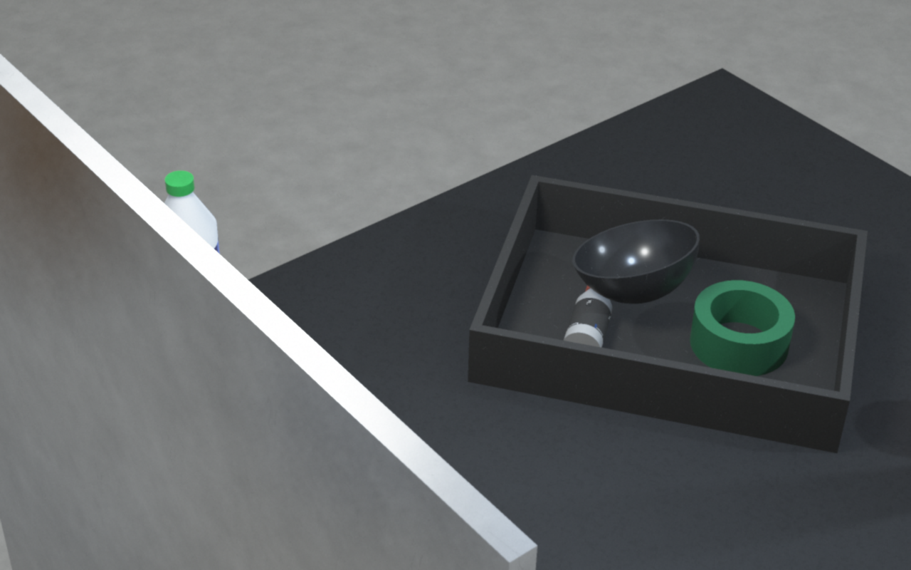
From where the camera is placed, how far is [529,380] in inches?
67.10

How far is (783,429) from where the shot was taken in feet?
5.423

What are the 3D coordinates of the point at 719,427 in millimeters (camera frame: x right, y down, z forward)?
(280, 151, 1674)

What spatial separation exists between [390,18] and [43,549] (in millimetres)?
2614

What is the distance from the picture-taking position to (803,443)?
1.657 meters

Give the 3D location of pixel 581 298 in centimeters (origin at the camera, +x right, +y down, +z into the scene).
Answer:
(14.3, 1.5, 178.2)

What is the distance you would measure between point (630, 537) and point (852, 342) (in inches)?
13.21

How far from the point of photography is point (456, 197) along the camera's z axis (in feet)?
6.554

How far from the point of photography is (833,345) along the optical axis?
5.853 ft

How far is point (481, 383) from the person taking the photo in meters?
1.725

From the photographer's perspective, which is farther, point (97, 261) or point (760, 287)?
point (760, 287)

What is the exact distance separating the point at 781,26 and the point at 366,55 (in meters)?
1.091

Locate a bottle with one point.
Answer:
(589, 319)

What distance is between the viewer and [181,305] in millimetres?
1095

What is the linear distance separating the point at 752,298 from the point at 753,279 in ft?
0.304

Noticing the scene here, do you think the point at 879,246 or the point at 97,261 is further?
the point at 879,246

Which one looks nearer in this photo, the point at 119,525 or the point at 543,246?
the point at 119,525

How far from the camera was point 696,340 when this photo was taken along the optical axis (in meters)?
1.757

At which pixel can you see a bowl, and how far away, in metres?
(638,257), 1.829 metres
